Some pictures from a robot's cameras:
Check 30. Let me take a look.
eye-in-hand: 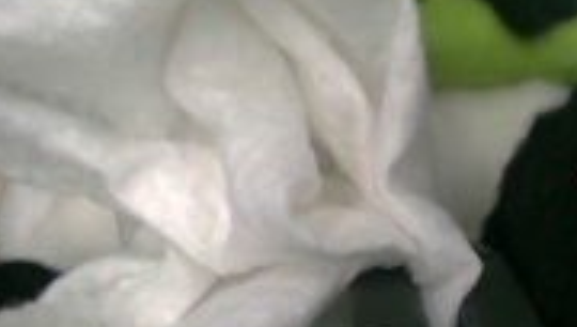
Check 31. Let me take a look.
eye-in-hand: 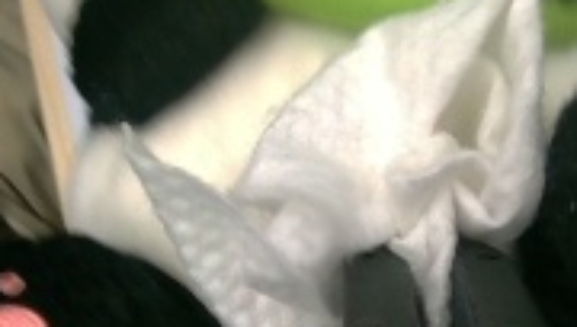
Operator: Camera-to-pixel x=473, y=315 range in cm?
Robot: 7.8 cm.
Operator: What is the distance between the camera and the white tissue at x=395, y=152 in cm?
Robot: 9.6 cm.
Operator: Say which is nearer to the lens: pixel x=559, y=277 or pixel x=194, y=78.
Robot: Pixel x=559, y=277.
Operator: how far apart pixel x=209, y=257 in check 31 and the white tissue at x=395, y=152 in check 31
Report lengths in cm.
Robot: 3.0 cm.
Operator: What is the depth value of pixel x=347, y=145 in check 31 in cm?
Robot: 9.7 cm.
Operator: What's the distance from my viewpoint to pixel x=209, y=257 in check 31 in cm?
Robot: 10.0 cm.
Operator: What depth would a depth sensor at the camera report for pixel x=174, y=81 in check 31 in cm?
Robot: 12.2 cm.
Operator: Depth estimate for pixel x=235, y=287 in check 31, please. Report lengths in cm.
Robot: 10.1 cm.
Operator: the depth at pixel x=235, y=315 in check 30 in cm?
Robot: 9.5 cm.
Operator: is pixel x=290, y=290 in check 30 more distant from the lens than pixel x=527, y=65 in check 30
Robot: No.
